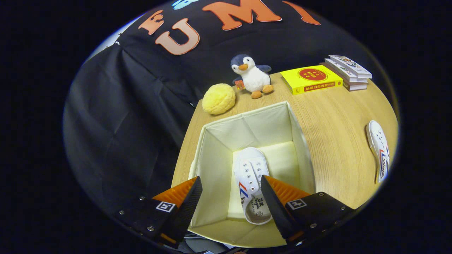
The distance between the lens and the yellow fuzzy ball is 45.7 cm.
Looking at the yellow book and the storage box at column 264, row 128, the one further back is the yellow book.
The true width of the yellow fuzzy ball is 14.8 cm.
